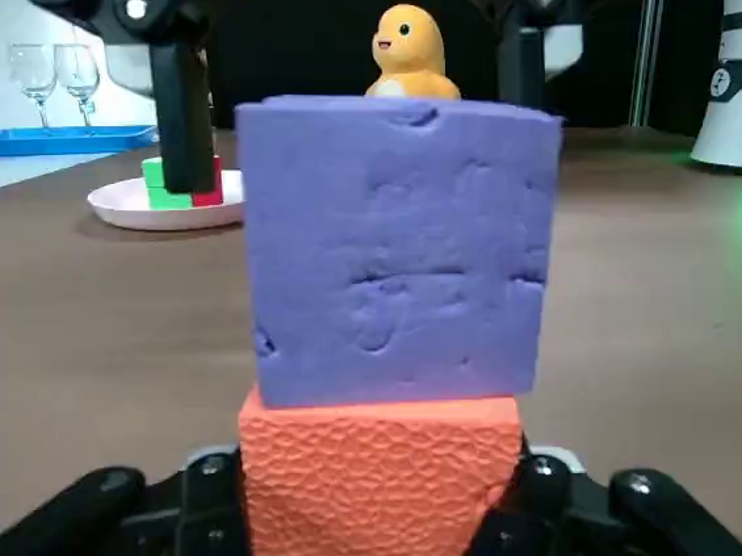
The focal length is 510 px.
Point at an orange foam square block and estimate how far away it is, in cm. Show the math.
Pixel: (380, 479)
Edges: (243, 473), (514, 473)
Apparent size = 514 - 243 = 271 px
Physical size ~ 5.6 cm
Distance = focal length * physical size / apparent size = 510 * 5.6 / 271 = 10.5 cm
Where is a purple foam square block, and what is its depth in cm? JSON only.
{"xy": [399, 249], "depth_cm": 9.2}
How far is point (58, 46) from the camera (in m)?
1.054
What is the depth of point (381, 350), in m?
0.097
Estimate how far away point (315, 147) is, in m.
0.086
